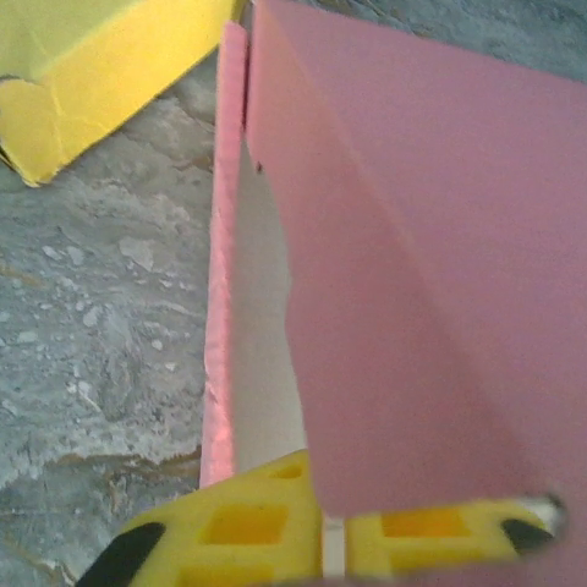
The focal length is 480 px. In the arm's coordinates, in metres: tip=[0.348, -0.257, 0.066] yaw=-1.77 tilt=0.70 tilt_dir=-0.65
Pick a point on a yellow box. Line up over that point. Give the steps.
Yellow box: at (87, 73)
Where the gripper would land: (274, 443)
Offset right in the image ≈ -0.051 m
Offset up in the image ≈ 0.084 m
Image right, in the arm's axes = (cos(yaw), sin(yaw)) = (cos(-1.77), sin(-1.77)) = (-0.198, -0.980)
Image up, in the arm's axes = (-sin(yaw), cos(yaw)) = (0.980, -0.198)
Move = offset right · image right + offset up · image up = -0.051 · (-0.198, -0.980) + 0.084 · (0.980, -0.198) = (0.092, 0.033) m
Goal = tip + move = (0.348, -0.257) + (0.092, 0.033) = (0.440, -0.224) m
Distance to move = √(0.092² + 0.033²) = 0.098 m
Already lined up (within 0.02 m)? 0.098 ≥ 0.02, so no
